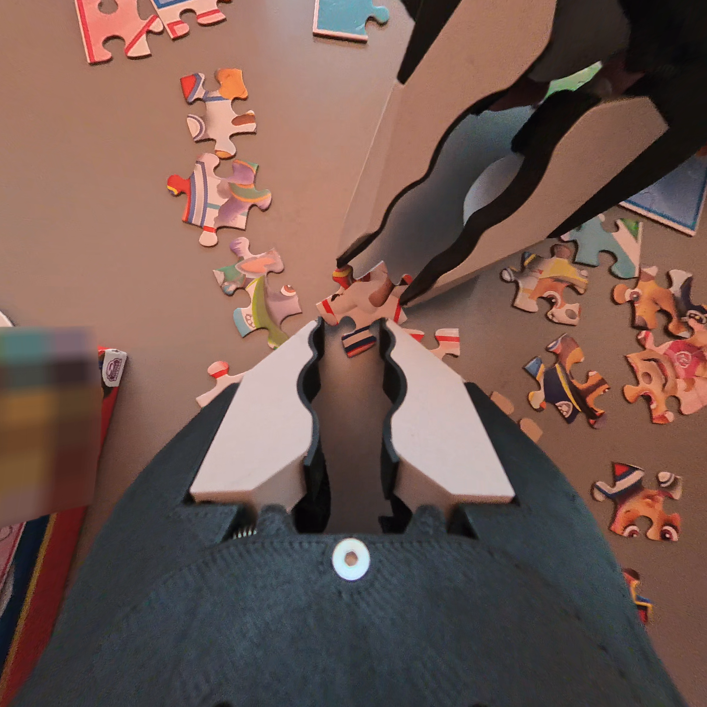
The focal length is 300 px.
Let me know the depth of the spot at column 212, row 467. Answer in cm. No need to be exact. 7 centimeters
What's the depth to the spot at column 489, row 151 (cm)? No need to be exact. 17 centimeters
Along the camera's depth axis, how much farther is the spot at column 354, row 59 than the spot at column 501, row 64 (cm)? No need to be exact. 9 centimeters
Measure the spot at column 489, row 151 to the spot at column 447, row 531, straight line. Answer in cm. No need to be exact. 20 centimeters
What is the depth value of the spot at column 447, row 531 (cm)? No need to be exact. 7 centimeters
Depth to the spot at column 404, row 479, please. Answer in cm. No need to be exact. 7 centimeters
How far off is the spot at column 294, row 486 from whoever took this picture (cm)? No need to be exact. 7 centimeters
